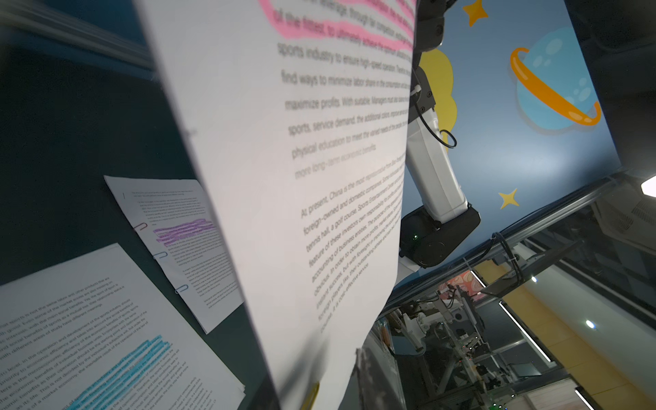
dist the spot at (285, 373) to the spot at (512, 80)? Measure in metres.

Around 0.847 m

The spot at (512, 80) or the spot at (117, 257): which one is farther away from the camera?

The spot at (512, 80)

At what distance from the camera does the spot at (104, 39) appear? Measure in metres.

Around 0.432 m

Report the point-to-point distance between the spot at (104, 39) and the spot at (546, 165). Measure in metres.

Around 1.106 m

